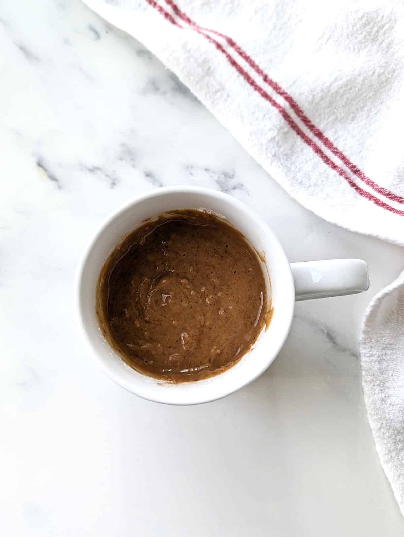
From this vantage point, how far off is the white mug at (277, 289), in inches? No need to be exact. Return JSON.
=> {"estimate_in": 13}
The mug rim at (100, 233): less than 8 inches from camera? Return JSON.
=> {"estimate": false}
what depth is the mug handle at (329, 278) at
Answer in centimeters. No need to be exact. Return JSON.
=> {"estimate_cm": 31}
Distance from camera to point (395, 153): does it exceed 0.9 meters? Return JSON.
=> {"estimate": false}
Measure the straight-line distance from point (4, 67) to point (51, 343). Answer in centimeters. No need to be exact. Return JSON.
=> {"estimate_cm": 13}
